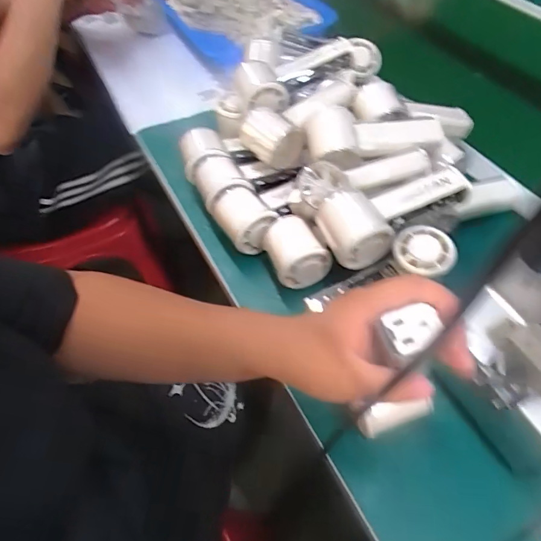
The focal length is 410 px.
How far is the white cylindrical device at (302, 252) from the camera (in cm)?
43.5
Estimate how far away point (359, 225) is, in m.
0.375
